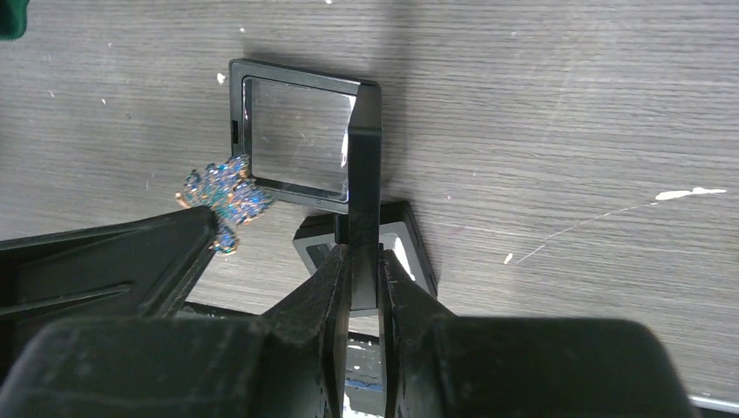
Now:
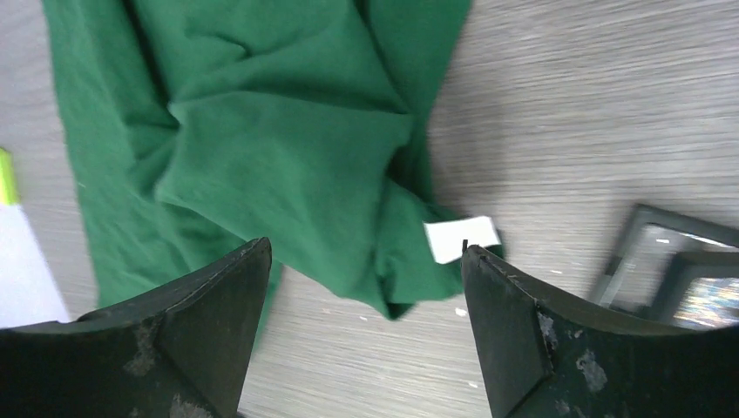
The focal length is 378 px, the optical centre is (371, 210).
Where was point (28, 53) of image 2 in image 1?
out of view
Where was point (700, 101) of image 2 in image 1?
out of view
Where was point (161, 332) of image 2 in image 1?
on the gripper
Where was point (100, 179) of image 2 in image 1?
out of view
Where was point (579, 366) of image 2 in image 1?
on the gripper
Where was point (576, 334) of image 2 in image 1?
on the gripper
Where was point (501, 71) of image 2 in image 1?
out of view
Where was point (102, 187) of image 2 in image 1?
out of view
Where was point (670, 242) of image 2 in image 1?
out of view
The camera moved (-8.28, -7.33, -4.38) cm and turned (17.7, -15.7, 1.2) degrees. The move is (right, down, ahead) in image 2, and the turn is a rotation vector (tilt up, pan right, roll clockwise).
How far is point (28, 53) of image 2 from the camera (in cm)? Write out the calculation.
Match in image 1: out of view, so can't triangulate
Estimated depth ~ 37.6 cm
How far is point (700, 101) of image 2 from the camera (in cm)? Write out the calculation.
Match in image 1: out of view, so can't triangulate
Estimated depth ~ 17.0 cm
